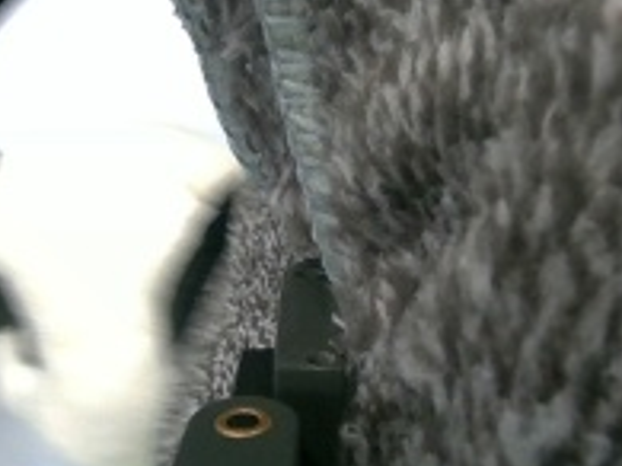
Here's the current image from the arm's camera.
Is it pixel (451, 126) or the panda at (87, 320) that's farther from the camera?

panda at (87, 320)

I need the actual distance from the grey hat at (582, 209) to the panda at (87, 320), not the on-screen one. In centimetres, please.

19

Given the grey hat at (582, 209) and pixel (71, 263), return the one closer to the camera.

grey hat at (582, 209)

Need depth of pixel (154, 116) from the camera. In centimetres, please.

41

